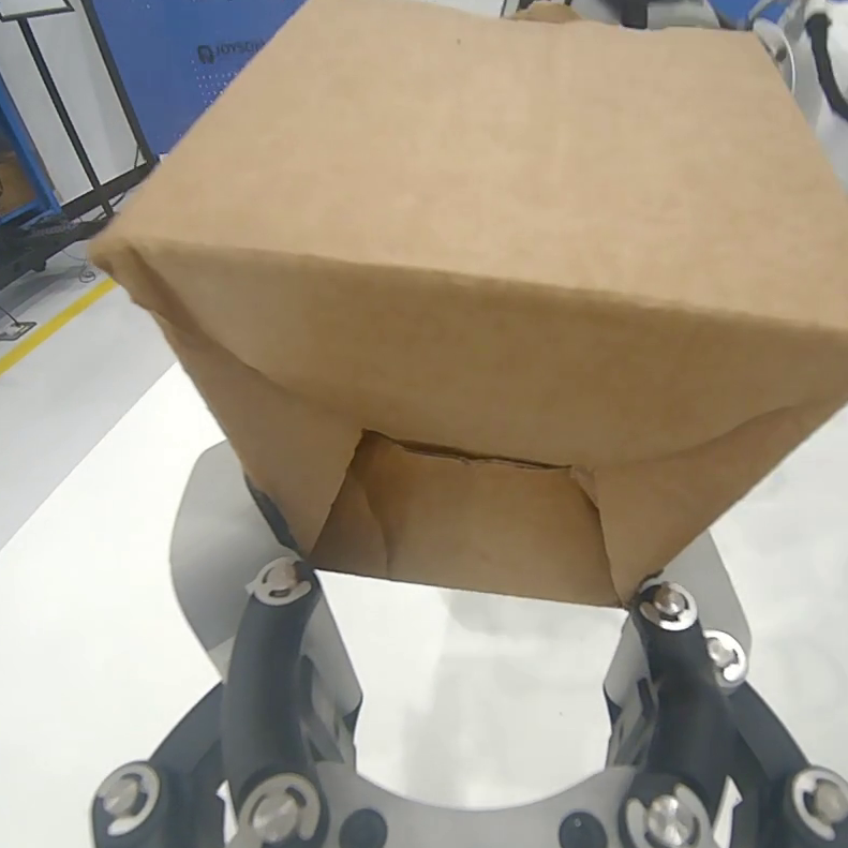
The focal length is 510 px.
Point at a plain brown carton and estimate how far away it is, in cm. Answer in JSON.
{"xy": [504, 301], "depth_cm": 4.9}
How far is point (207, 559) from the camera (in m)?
0.09
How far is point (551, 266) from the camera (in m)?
0.05
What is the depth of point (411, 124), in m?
0.06
